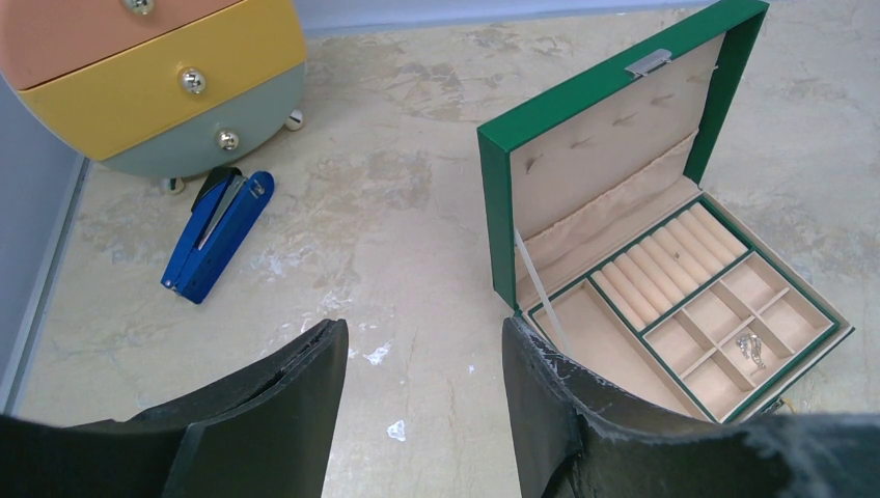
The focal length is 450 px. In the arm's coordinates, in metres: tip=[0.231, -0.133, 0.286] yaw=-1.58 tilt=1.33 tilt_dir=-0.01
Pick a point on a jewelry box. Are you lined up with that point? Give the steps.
Jewelry box: at (498, 208)
Going straight down, the gripper lands at: (437, 432)
Gap right in the picture: about 0.042 m
Gap up in the picture: about 0.116 m
Picture right, in the arm's axes = (cos(yaw), sin(yaw)) = (cos(-1.58), sin(-1.58)) = (-0.009, -1.000)
Picture up, in the arm's axes = (-sin(yaw), cos(yaw)) = (1.000, -0.009)
Move = gap right * picture right + gap up * picture up = 0.042 * (-0.009, -1.000) + 0.116 * (1.000, -0.009) = (0.116, -0.043) m
Target = tip + move = (0.231, -0.133) + (0.116, -0.043) = (0.347, -0.176) m
Length of the move = sqrt(0.116^2 + (-0.043)^2) = 0.124 m
Lined up (within 0.02 m)? 0.124 >= 0.02, so no
